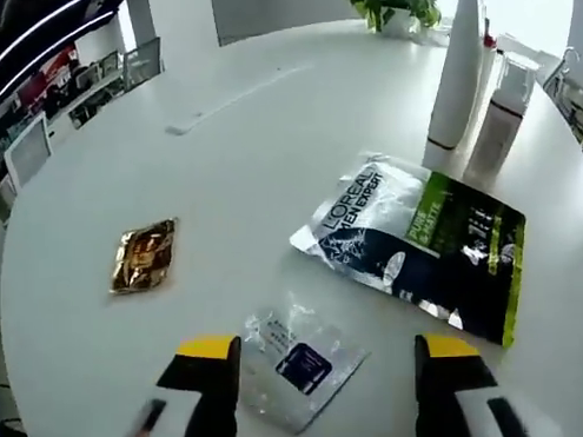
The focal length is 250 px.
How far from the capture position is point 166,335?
0.13 m

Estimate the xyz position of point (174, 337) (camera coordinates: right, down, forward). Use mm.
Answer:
(-75, 73, 131)

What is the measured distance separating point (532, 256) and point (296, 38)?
2.912 feet

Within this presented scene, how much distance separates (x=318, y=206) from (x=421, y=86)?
31.3 cm

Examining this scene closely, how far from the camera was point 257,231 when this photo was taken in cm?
17.4

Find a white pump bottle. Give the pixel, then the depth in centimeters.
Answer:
(501, 107), 11.3 centimeters

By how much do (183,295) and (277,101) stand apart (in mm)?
268

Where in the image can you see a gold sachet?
(144,256)

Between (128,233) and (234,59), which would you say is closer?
(128,233)

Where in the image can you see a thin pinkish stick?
(143,434)

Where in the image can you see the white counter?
(236, 154)

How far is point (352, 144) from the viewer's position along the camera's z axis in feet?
0.74

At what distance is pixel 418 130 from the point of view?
0.771ft

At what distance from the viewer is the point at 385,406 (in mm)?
91

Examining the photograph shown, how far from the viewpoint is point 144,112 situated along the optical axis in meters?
0.41

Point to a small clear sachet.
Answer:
(299, 366)

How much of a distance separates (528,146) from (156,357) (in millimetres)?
450

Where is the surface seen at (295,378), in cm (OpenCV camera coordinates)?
(0.0, 8.2, 10.9)

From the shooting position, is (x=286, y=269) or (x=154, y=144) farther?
(x=154, y=144)

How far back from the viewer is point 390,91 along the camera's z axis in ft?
1.02

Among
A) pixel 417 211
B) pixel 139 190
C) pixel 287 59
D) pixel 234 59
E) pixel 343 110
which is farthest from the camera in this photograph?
pixel 234 59

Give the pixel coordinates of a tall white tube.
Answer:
(458, 60)

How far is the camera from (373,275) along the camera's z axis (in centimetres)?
13.7
